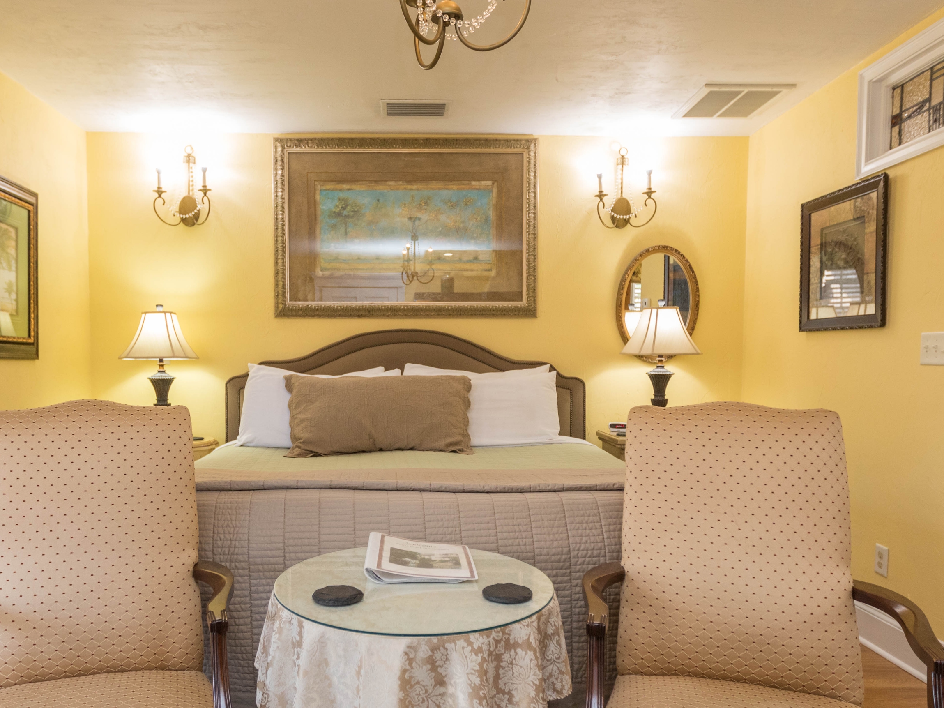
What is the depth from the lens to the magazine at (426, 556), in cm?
170.8
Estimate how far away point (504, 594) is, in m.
1.520
